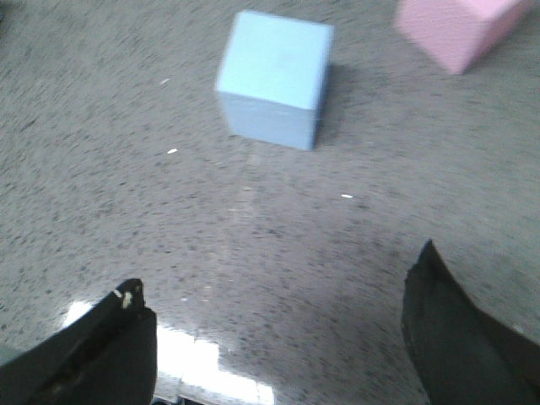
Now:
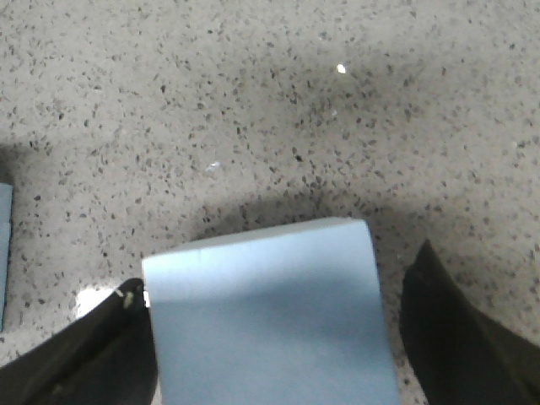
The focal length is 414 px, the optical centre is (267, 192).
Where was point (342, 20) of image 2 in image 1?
out of view
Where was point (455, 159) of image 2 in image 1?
[208, 44]
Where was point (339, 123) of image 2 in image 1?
[161, 17]
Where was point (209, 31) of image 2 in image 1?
out of view
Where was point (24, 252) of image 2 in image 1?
out of view
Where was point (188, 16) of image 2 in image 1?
out of view
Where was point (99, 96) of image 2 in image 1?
out of view
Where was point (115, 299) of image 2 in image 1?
on the gripper
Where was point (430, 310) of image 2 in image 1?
on the gripper
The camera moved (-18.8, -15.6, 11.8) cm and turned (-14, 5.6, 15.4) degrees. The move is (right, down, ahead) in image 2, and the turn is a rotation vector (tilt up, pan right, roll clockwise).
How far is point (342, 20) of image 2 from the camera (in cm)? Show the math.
Match in image 1: out of view, so can't triangulate
Depth ≈ 16.7 cm
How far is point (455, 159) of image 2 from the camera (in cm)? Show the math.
Match in image 1: (208, 44)
Lens distortion: small
Corrected for the turn = (208, 44) rotated by (14, -5.6, -15.4) degrees = (98, -57)
Disparity in x = 98 − 455 = -357 px
Pixels from centre = 98 − 267 = -169 px
Depth = (focal length × move right − pixels from centre × move ahead) ÷ disparity = (414 × (-18.8) − (-169) × 11.8) ÷ (-357) = (-7783.2 − (-1994.2)) ÷ (-357) = -5789 ÷ (-357) = 16.2 cm
